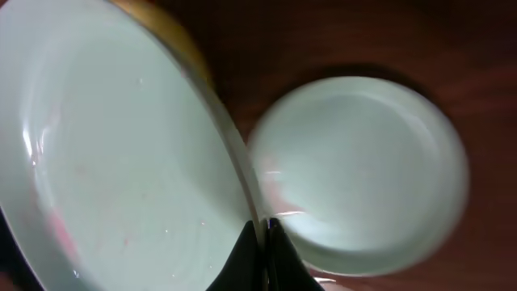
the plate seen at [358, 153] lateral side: Right
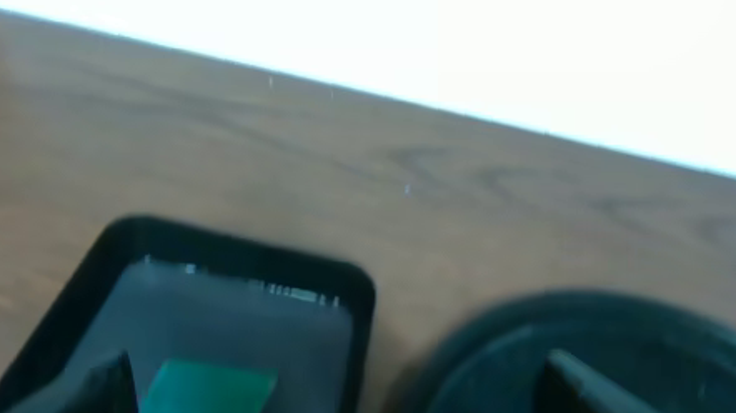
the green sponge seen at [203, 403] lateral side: Left
